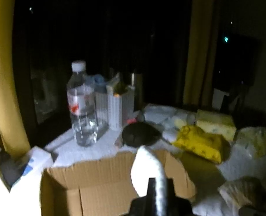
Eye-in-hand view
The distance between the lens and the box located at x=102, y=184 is 0.347 m.
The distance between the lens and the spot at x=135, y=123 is 0.494 m.
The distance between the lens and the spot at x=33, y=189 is 0.324 m.
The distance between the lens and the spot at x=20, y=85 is 0.382 m.
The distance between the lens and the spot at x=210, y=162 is 0.423 m.
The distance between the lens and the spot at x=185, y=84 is 0.881 m.
